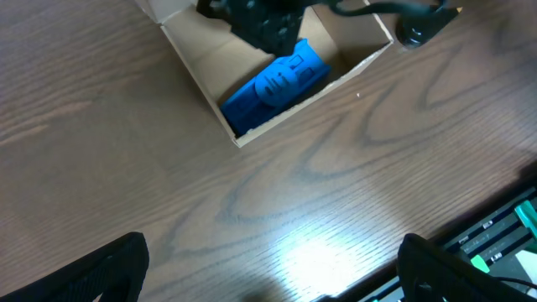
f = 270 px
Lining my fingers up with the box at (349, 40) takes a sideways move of 0.10 metres right.
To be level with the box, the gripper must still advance 0.29 metres.
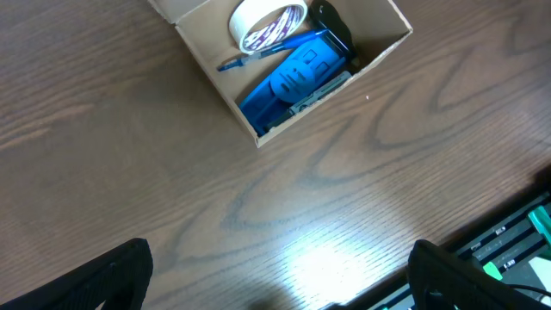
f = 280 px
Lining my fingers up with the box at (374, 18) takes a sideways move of 0.11 metres right.
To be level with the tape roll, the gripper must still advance 0.29 metres.
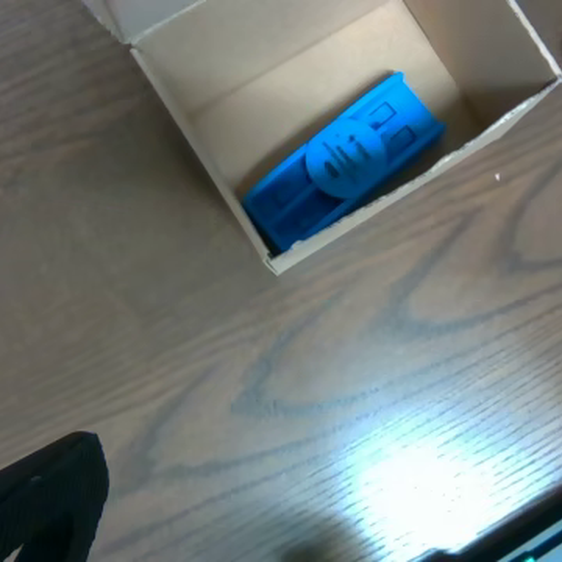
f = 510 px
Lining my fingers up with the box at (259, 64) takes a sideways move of 0.05 metres left.
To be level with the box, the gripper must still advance 0.32 metres.
